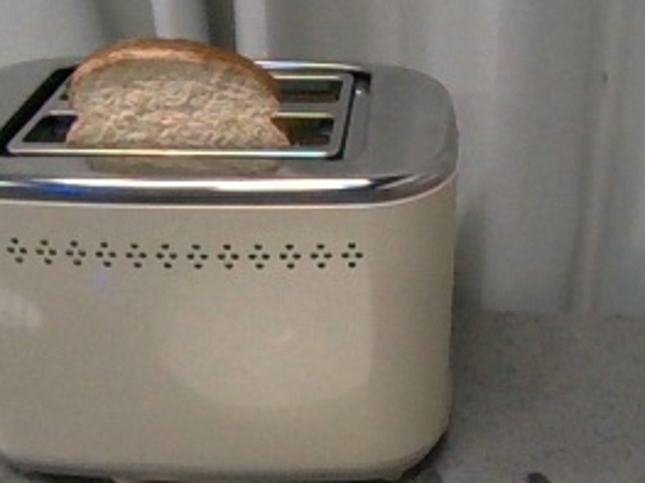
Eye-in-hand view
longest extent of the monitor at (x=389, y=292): not in view
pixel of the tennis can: no tennis can in view
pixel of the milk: not visible
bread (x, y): (x=175, y=96)
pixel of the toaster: (x=187, y=295)
